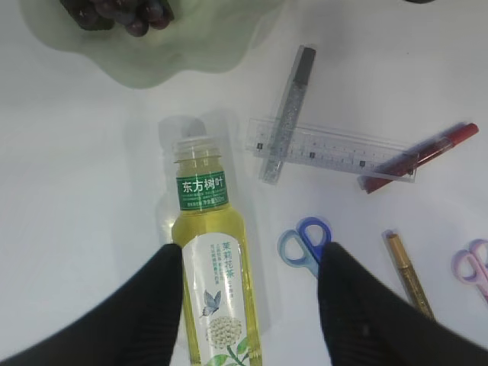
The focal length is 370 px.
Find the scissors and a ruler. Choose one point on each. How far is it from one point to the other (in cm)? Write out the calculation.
Scissors: at (313, 252), depth: about 35.8 cm
Ruler: at (332, 149), depth: about 36.2 cm
Difference across the image: about 10.0 cm
Depth difference = 36.2 - 35.8 = 0.4 cm
Distance = sqrt(difference across the image^2 + depth difference^2) = sqrt(10.0^2 + 0.4^2) = 10.0 cm
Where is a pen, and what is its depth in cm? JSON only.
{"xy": [406, 268], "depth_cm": 36.9}
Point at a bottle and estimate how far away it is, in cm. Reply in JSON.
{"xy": [209, 229], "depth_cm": 28.8}
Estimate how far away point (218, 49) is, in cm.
34.0
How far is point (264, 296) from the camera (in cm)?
36.1
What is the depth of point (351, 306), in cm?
8.9
